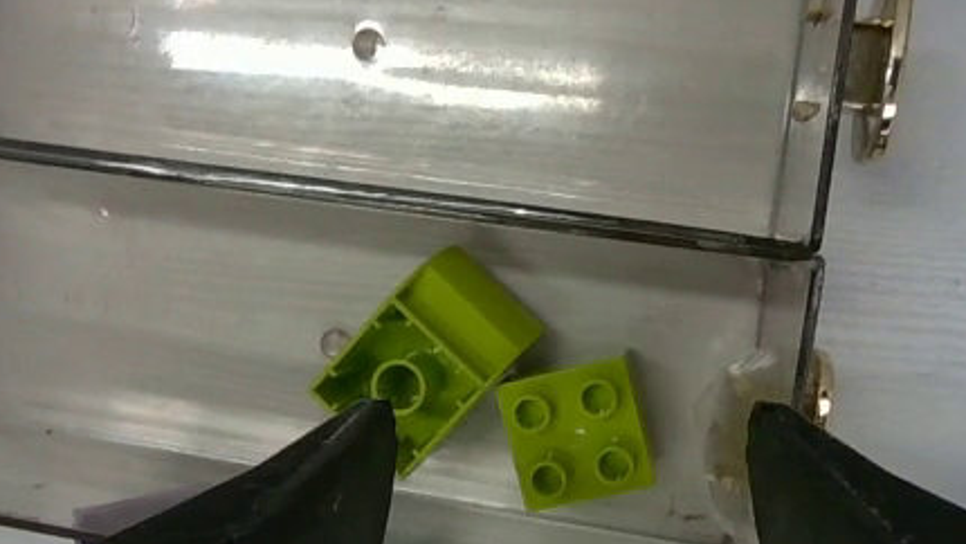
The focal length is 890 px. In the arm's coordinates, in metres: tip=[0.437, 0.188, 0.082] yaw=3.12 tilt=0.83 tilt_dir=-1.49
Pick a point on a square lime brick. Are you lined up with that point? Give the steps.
Square lime brick: pixel (571, 419)
Going straight down, the gripper lands at: (600, 380)
Gap right in the image ≈ -0.007 m
Gap up in the image ≈ -0.009 m
Image right, in the arm's axes = (cos(yaw), sin(yaw)) = (cos(3.12), sin(3.12)) = (-1.000, 0.022)
Image up, in the arm's axes = (-sin(yaw), cos(yaw)) = (-0.022, -1.000)
Move = gap right × image right + gap up × image up = -0.007 × (-1.000, 0.022) + (-0.009) × (-0.022, -1.000) = (0.007, 0.009) m
Target = tip + move = (0.437, 0.188) + (0.007, 0.009) = (0.444, 0.197) m
Length of the move = √(0.007² + 0.009²) = 0.011 m
Lined up (within 0.02 m)? 0.011 < 0.02, so yes
